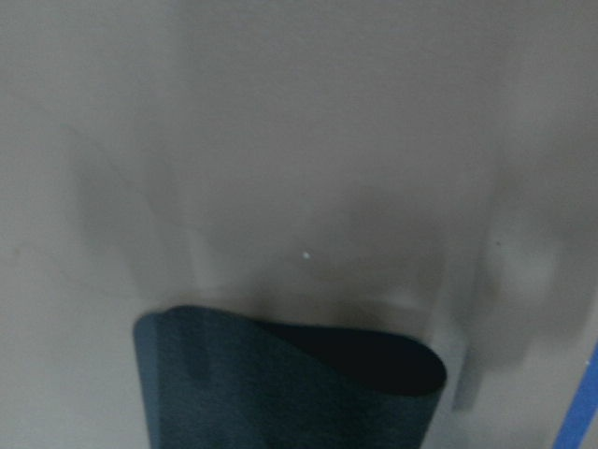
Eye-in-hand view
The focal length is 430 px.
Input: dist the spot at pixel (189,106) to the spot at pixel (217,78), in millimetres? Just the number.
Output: 11
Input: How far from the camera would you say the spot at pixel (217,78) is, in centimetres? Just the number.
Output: 10.7
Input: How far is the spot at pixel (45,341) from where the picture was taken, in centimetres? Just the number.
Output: 15.5
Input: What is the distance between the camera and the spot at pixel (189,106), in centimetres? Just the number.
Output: 11.1
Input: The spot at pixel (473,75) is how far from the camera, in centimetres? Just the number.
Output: 10.5
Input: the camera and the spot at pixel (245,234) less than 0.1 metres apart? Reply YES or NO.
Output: NO
